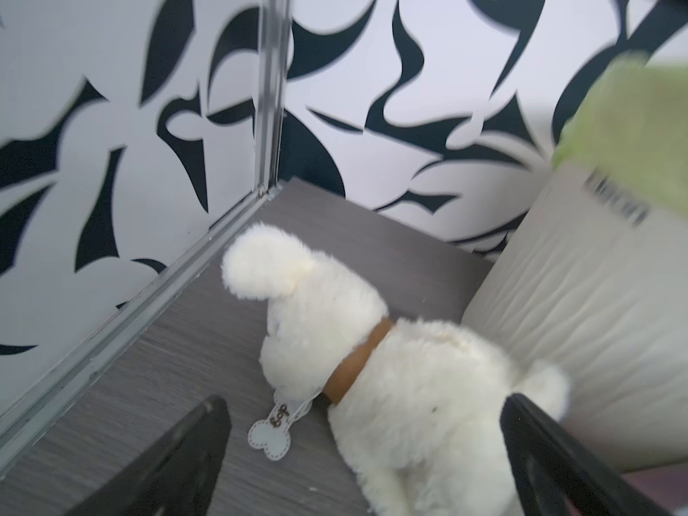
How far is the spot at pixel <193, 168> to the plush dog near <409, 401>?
about 0.359m
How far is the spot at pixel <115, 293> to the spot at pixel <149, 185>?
about 0.118m
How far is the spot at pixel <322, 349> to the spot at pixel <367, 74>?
about 0.372m
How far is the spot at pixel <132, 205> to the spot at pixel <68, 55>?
about 0.132m
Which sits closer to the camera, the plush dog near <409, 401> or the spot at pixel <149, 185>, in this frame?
the plush dog near <409, 401>
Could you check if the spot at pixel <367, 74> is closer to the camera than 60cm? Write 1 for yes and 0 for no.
1
